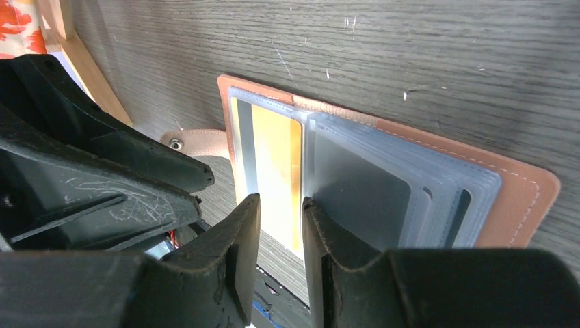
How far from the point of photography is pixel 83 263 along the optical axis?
1.30 inches

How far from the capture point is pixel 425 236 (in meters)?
0.10

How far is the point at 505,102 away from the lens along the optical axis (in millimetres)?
85

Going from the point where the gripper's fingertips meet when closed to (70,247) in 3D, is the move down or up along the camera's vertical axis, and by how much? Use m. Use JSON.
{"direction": "down", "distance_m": 0.022}

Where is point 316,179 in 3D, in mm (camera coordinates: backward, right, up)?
(-136, 14, -5)

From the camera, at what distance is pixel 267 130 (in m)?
0.15

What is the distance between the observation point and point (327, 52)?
121 millimetres

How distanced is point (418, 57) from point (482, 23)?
0.064 ft

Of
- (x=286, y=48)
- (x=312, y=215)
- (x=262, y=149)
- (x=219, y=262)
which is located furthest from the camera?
(x=262, y=149)

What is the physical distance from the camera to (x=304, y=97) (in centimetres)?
13.8

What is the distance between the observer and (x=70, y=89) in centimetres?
16.9

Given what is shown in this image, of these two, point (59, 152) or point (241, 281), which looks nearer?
point (241, 281)

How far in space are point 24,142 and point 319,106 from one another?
0.12 metres

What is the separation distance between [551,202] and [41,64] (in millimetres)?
234

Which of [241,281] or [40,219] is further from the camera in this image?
[40,219]

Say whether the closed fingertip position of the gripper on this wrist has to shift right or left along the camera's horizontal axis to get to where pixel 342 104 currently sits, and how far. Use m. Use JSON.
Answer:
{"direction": "right", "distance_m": 0.027}

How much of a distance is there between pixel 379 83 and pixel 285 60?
0.05m

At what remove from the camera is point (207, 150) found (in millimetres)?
215

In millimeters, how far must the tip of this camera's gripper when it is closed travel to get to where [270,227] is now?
47

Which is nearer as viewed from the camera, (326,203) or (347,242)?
(347,242)

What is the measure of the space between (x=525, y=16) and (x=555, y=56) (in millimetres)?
12

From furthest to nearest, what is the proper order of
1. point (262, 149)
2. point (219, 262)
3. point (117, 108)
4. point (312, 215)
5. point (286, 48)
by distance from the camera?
point (117, 108) > point (262, 149) > point (286, 48) > point (312, 215) > point (219, 262)

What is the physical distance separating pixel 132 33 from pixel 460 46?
25.2 cm

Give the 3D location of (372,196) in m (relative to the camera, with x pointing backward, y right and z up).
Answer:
(-0.110, 0.032, -0.011)

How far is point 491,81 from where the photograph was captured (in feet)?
0.28

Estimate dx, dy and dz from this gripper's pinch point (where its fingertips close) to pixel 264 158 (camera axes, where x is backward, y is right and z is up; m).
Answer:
(-0.015, -0.009, 0.023)

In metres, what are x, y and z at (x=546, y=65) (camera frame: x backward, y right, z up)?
(-0.076, 0.067, 0.026)
